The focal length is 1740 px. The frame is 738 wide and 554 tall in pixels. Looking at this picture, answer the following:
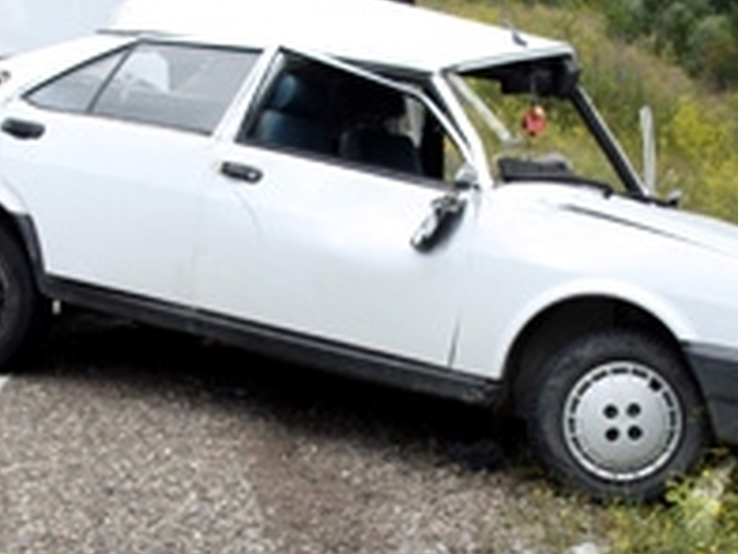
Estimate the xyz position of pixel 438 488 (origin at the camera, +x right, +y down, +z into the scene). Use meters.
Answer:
(0.26, 0.79, 6.58)

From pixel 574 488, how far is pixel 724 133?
593 inches

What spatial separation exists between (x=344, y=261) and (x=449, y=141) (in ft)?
2.40

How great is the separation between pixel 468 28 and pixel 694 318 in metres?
2.18

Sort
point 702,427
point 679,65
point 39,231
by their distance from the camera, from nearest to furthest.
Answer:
point 702,427
point 39,231
point 679,65

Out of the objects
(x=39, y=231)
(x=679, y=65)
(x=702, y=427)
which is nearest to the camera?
(x=702, y=427)

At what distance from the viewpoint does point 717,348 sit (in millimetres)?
6285

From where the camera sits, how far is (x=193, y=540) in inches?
224

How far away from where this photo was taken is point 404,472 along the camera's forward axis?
675cm

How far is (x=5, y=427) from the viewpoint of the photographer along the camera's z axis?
692 cm

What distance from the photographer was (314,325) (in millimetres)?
6983

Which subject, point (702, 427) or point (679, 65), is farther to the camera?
point (679, 65)

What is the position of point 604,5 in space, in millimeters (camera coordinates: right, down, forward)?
(6987, -8046, 51553)

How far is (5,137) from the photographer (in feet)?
25.0

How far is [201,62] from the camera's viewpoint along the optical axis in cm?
755

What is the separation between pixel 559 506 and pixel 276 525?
3.53 feet

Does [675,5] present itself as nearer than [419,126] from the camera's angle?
No

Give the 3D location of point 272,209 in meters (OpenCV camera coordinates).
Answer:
(-0.39, -0.28, 7.08)

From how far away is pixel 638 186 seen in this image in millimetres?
7607

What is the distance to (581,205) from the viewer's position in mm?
6827

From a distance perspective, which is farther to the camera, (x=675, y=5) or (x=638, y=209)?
(x=675, y=5)

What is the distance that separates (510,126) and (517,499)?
1.82 metres

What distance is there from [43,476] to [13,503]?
1.06 ft
